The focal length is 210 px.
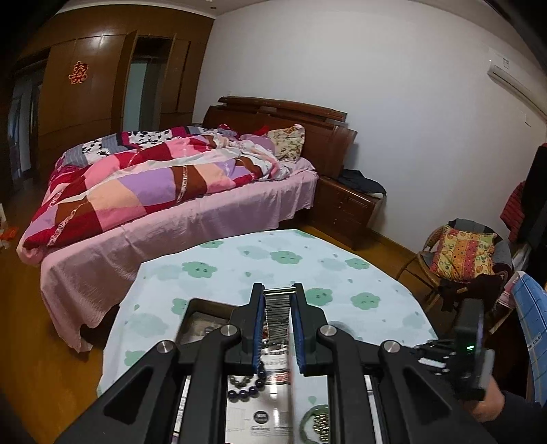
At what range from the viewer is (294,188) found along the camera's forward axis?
1475 millimetres

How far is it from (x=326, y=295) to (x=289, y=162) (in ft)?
4.75

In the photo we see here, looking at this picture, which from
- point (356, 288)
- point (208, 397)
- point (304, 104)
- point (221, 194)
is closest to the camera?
point (208, 397)

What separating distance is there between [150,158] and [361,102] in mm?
1765

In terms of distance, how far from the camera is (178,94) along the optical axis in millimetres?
2472

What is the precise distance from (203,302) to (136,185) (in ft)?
2.30

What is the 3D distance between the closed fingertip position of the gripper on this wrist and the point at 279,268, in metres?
0.30

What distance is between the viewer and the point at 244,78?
7.002 ft

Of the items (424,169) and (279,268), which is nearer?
(279,268)

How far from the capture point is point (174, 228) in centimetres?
80.8

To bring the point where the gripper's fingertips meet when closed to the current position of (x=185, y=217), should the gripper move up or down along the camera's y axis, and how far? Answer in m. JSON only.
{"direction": "up", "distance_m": 0.113}

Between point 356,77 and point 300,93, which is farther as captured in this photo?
point 300,93

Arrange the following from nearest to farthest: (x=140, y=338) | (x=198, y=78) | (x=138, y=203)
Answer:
(x=140, y=338), (x=138, y=203), (x=198, y=78)

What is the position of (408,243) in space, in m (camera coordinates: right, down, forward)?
(1.255, 0.071, 1.711)

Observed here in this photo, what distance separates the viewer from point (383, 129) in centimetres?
151.1

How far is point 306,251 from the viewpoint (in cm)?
49.6

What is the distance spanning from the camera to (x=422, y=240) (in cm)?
161.3

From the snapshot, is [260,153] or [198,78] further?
[198,78]

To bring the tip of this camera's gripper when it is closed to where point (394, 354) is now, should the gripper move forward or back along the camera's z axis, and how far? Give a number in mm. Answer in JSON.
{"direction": "back", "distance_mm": 71}

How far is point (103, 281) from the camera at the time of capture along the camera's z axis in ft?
1.91

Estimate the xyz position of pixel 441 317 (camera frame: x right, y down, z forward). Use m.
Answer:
(1.072, 0.529, 0.973)

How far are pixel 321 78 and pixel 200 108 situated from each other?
6.798 ft

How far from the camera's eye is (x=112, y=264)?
0.61 metres

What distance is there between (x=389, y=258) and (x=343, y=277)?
4.973 feet

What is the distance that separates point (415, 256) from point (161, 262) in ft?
4.12

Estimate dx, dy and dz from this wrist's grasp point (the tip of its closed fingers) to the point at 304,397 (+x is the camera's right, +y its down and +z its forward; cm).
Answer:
(3.9, 18.3, 8.9)

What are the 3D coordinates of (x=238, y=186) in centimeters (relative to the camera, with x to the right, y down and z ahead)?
(-21.0, -28.1, 116.6)
